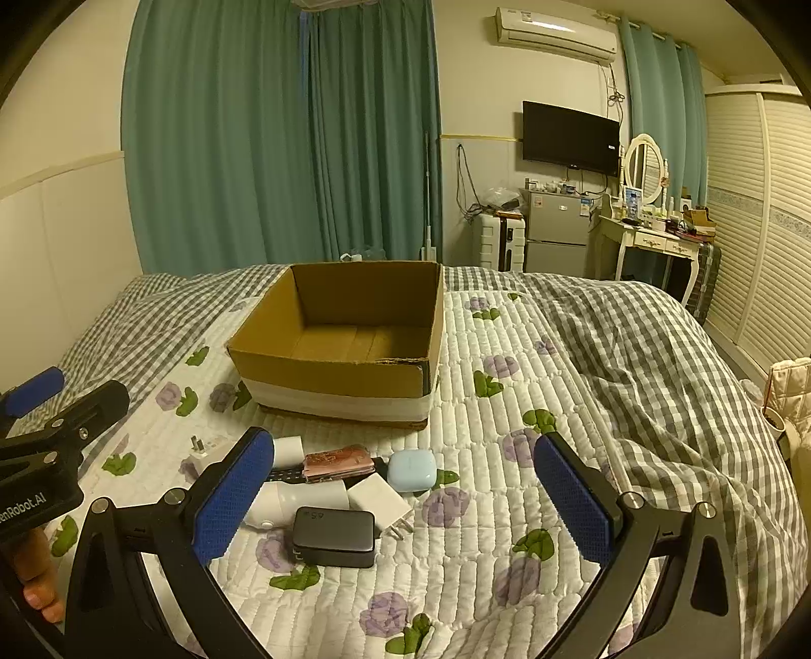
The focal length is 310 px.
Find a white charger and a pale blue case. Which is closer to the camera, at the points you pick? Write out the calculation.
White charger: pixel (379, 501), depth: about 26.0 cm
Pale blue case: pixel (412, 470), depth: about 28.9 cm
Compare the depths: 26.0 < 28.9
Answer: white charger
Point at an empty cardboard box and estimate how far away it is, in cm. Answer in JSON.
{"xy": [335, 375], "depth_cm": 29.2}
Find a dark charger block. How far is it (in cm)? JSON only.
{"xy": [335, 537], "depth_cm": 20.8}
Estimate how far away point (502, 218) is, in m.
1.666
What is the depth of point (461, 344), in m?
0.444
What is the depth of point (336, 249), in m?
2.366
